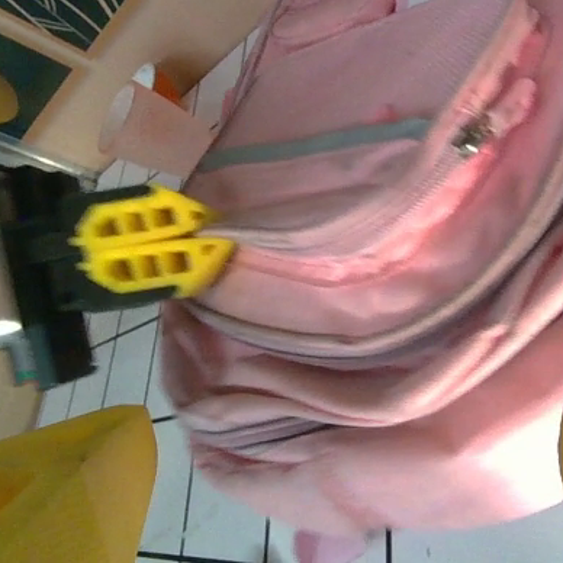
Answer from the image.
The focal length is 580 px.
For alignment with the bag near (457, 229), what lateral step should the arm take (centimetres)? right 3.7 cm
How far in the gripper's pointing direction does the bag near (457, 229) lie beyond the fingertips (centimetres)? 10.3 cm
